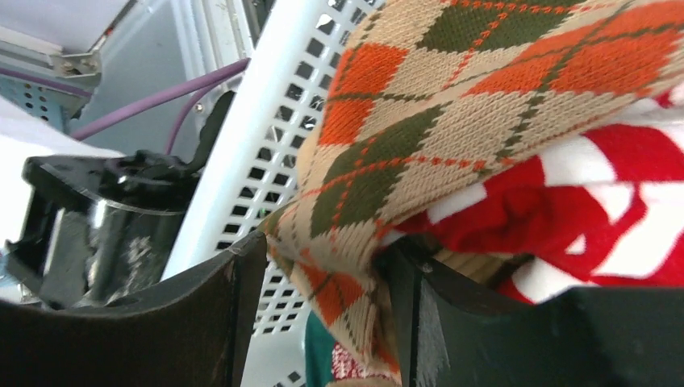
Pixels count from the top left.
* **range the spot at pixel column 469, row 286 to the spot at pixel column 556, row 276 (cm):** 5.9
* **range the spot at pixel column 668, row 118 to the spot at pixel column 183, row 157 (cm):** 35.3
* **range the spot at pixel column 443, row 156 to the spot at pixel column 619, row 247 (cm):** 7.0
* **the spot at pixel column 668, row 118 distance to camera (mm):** 86
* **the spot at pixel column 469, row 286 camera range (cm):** 8.4
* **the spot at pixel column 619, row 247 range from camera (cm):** 10.8
